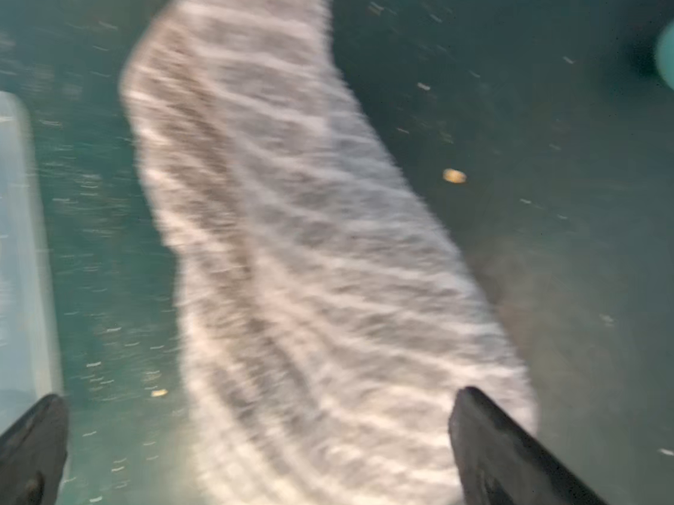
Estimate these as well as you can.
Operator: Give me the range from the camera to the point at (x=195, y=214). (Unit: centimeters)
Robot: 15.9 centimeters.
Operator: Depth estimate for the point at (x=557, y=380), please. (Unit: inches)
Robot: 7.7 inches.
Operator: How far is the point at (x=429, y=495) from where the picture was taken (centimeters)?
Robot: 15.2 centimeters.
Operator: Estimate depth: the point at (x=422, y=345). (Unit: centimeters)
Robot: 14.2 centimeters.
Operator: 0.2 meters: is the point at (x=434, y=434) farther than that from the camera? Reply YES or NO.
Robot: NO.
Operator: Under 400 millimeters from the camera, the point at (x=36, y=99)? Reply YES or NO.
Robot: YES.
